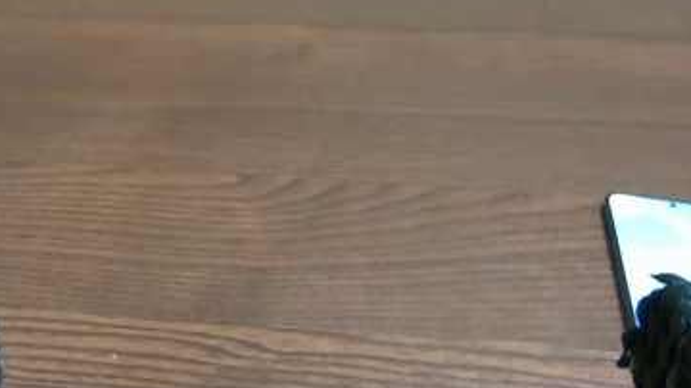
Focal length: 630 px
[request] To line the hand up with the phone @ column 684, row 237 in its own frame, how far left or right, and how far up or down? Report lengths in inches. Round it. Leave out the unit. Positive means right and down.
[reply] (8, 6)
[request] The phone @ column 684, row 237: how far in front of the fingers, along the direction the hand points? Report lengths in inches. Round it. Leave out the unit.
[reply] 8
